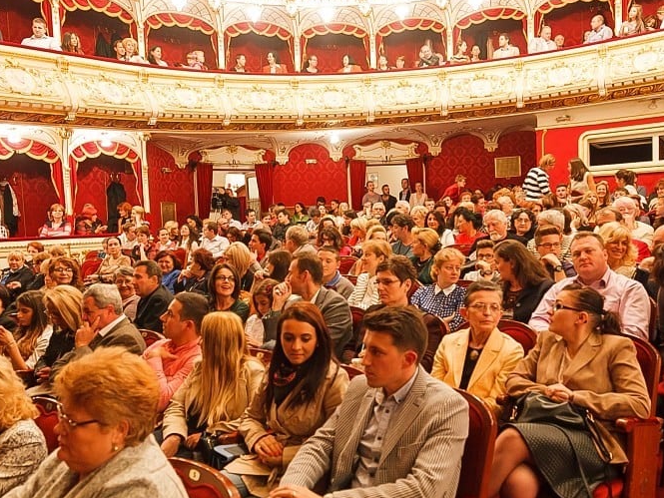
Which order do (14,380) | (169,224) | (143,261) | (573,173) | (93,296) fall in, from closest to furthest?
(14,380), (93,296), (143,261), (573,173), (169,224)

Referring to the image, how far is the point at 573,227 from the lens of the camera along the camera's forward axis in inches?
216

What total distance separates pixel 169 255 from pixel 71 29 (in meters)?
8.76

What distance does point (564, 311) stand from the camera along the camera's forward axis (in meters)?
2.44

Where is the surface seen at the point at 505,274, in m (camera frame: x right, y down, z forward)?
(0.99, 0.15, 3.71)

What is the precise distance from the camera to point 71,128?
37.0ft

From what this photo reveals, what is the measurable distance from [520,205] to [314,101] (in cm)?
686

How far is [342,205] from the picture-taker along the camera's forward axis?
11.9 metres

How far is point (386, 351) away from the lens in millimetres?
1926

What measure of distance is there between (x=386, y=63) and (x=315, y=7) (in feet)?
6.79

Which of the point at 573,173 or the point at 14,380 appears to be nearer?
the point at 14,380

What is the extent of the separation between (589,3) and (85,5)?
9919 millimetres

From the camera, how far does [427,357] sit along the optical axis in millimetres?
3249

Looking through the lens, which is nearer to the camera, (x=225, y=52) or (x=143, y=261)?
(x=143, y=261)

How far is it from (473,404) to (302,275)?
72.3 inches

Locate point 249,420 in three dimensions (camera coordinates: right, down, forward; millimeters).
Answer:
(-317, 657, 2469)

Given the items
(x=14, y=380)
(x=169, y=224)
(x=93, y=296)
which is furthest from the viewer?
(x=169, y=224)

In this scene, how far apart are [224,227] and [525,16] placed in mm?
8071

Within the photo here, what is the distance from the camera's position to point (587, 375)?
2406mm

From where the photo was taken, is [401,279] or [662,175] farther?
[662,175]

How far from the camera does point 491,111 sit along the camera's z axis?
12487 millimetres

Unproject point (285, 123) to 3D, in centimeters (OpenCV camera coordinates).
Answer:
(-95, -254, 1313)

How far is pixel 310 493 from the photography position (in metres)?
1.83
